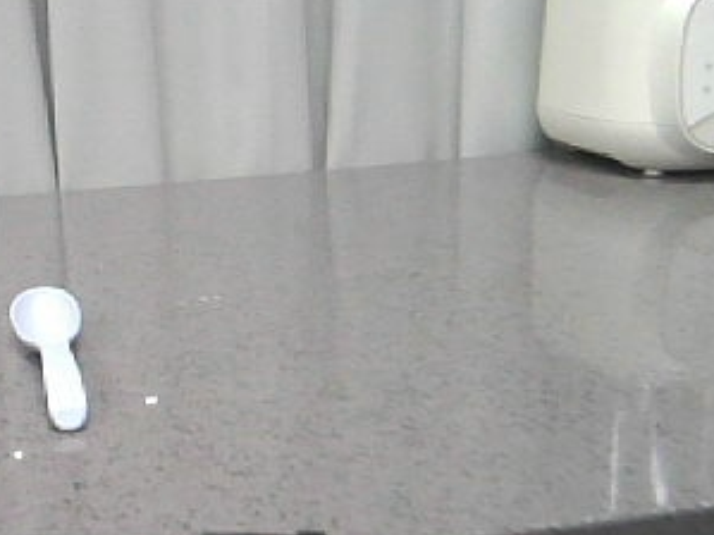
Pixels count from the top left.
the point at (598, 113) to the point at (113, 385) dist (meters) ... 0.549
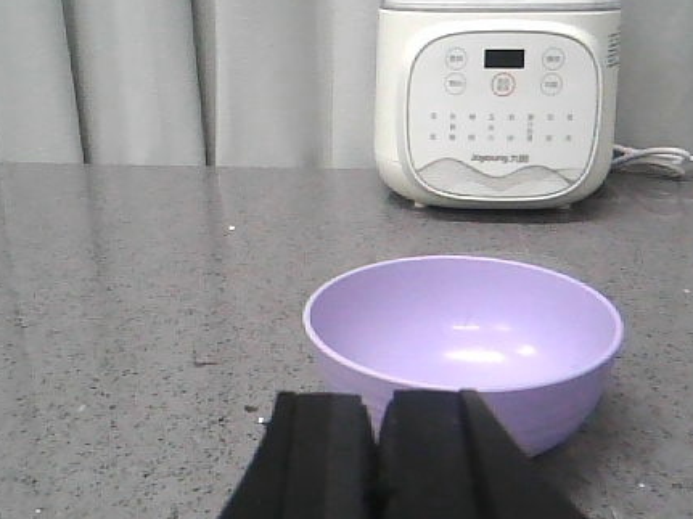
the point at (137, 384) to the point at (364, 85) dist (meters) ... 0.469
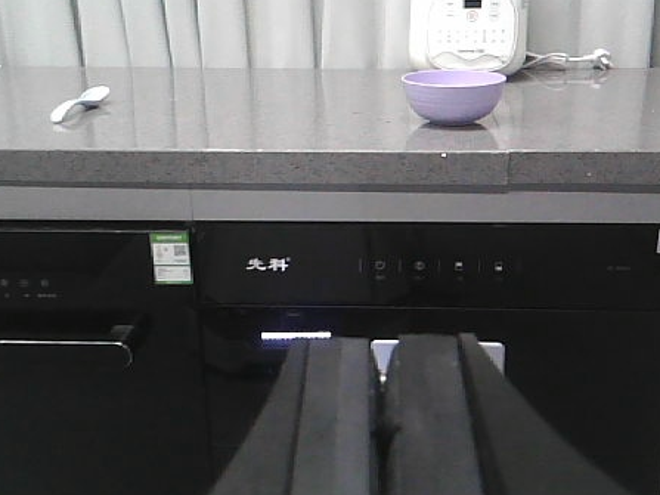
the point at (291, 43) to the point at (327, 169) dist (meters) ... 0.663
